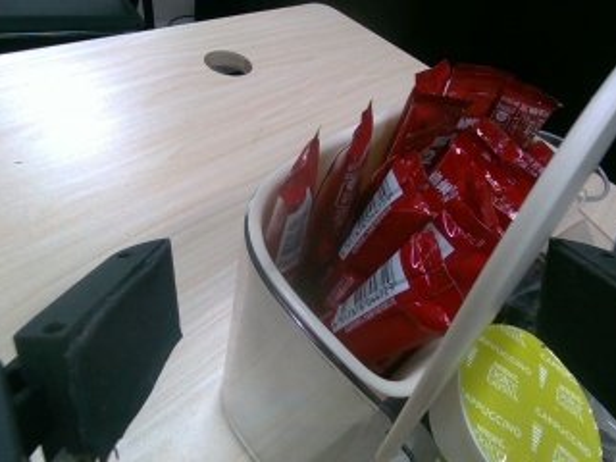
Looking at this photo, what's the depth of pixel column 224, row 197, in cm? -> 31.1 cm
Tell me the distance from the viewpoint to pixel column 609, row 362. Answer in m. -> 0.072 m
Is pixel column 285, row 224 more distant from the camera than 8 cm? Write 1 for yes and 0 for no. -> 1
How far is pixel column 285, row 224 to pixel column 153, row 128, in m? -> 0.272 m
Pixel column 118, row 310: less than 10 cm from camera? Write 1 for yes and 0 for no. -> 1
